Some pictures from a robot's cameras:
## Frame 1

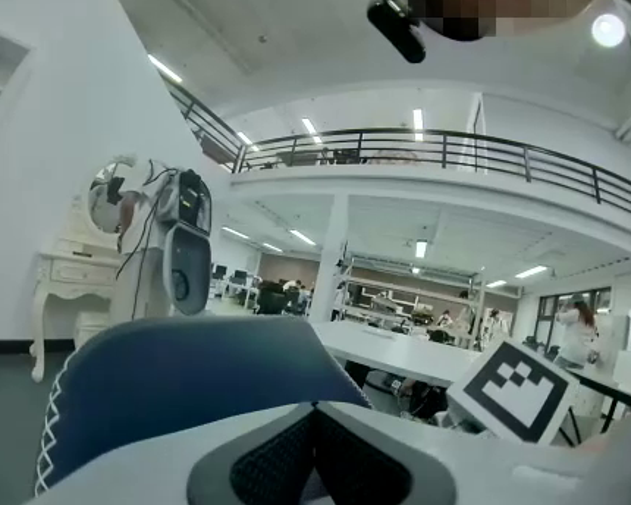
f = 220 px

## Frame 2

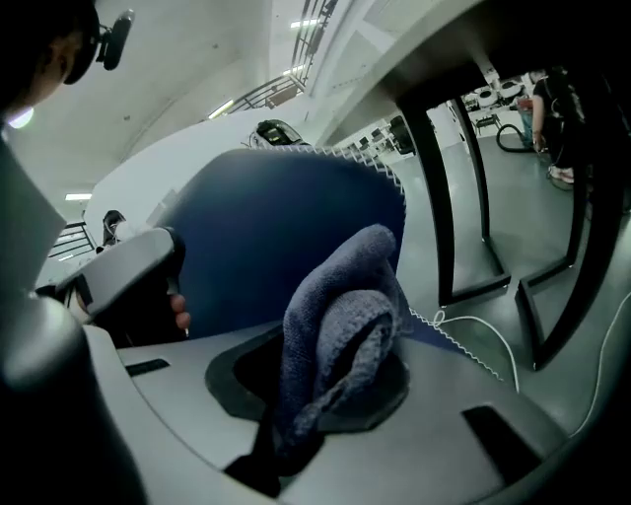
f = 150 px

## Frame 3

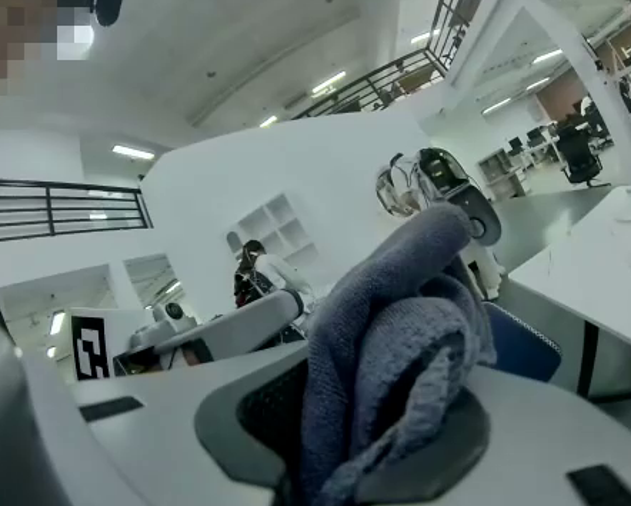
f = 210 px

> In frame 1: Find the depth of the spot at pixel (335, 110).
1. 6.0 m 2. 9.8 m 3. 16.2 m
1. 6.0 m
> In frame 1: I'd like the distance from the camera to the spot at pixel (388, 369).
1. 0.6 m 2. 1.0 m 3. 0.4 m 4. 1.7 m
3. 0.4 m
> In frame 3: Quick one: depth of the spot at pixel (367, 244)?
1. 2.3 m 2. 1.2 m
1. 2.3 m
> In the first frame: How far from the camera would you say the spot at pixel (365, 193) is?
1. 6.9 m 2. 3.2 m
2. 3.2 m
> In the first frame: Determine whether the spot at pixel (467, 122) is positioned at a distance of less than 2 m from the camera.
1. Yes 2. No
2. No
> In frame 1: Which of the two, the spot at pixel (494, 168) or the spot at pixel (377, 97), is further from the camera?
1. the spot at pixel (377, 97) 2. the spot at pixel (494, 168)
1. the spot at pixel (377, 97)
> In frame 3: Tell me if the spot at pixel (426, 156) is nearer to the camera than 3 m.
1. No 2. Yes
2. Yes
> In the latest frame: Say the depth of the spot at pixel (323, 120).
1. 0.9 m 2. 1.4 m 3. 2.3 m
3. 2.3 m
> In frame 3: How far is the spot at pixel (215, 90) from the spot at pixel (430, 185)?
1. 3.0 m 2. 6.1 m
2. 6.1 m
